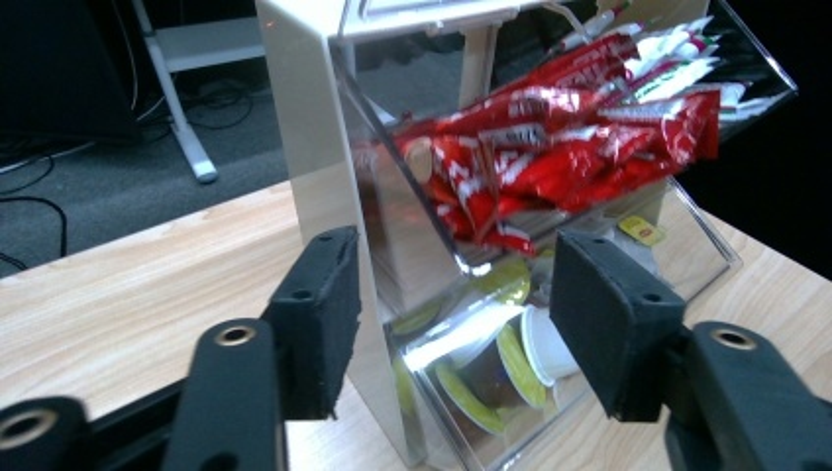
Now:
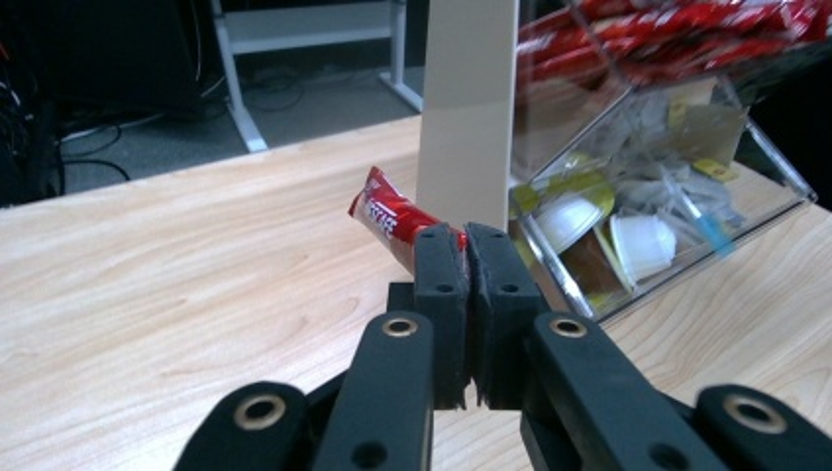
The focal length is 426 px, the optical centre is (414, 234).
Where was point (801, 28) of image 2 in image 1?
[684, 152]
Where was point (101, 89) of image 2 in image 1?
[24, 119]
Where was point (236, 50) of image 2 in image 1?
[173, 67]
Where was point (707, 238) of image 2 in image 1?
hidden
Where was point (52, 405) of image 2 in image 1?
out of view
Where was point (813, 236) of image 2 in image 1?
[748, 278]
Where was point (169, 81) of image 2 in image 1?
[100, 107]
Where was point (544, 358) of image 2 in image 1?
on the gripper
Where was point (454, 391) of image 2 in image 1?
on the gripper
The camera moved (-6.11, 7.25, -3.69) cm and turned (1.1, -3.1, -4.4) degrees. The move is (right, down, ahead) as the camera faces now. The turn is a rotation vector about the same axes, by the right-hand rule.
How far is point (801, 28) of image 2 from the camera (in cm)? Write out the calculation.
In image 1: (684, 152)
Lens distortion: small
Corrected for the turn = (684, 152) rotated by (-1.1, 3.1, 4.4) degrees = (722, 180)
Shift in y = 180 − 28 = 152 px
Pixels from centre = 180 − 234 = -54 px
Depth = (focal length × move down − pixels from centre × move ahead) ÷ shift = (426 × 7.25 − (-54) × (-3.69)) ÷ 152 = (3088.5 − 199.26) ÷ 152 = 2889.24 ÷ 152 = 19.0 cm
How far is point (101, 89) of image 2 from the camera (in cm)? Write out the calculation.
In image 1: (24, 119)
Lens distortion: small
Corrected for the turn = (24, 119) rotated by (-1.1, 3.1, 4.4) degrees = (75, 106)
Shift in x = 75 − 101 = -26 px
Pixels from centre = 75 − 414 = -339 px
Depth = (focal length × move right − pixels from centre × move ahead) ÷ shift = (426 × (-6.11) − (-339) × (-3.69)) ÷ (-26) = (-2602.86 − 1250.91) ÷ (-26) = -3853.77 ÷ (-26) = 148.2 cm
